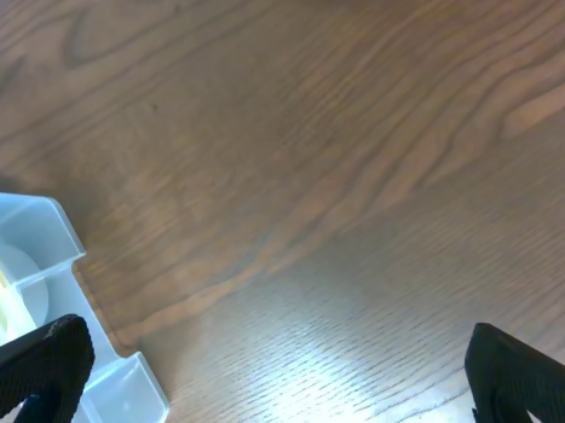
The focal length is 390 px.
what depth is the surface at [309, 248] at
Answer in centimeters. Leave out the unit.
33
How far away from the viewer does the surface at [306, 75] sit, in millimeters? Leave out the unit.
321
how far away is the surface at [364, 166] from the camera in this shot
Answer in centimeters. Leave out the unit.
32
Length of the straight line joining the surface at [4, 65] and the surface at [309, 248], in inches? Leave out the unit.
13
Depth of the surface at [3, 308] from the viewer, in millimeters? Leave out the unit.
252
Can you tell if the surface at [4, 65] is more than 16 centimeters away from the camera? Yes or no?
yes
